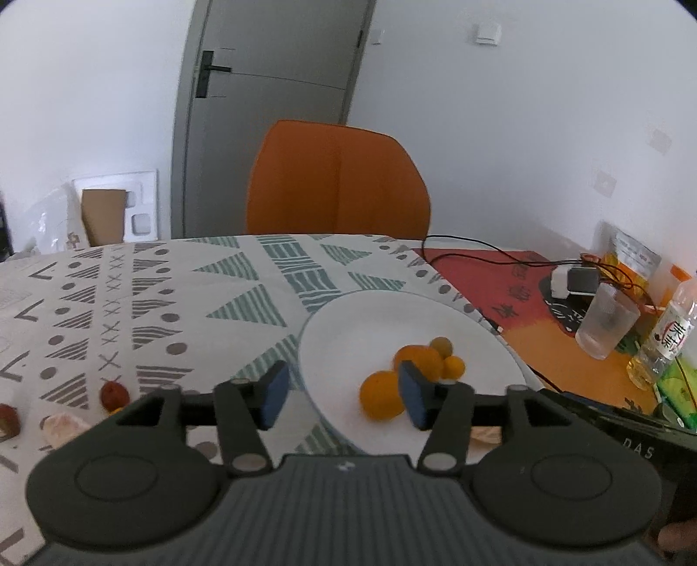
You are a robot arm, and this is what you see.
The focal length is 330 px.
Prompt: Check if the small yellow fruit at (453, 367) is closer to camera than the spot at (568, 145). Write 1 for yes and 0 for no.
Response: 1

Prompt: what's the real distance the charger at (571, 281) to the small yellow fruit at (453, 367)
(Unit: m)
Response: 0.416 m.

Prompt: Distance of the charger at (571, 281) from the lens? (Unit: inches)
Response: 20.2 in.

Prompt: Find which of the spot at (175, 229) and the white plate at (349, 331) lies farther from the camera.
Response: The spot at (175, 229).

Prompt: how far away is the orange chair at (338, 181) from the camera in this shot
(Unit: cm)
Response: 75.5 cm.

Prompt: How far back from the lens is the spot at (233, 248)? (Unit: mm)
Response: 416 mm.

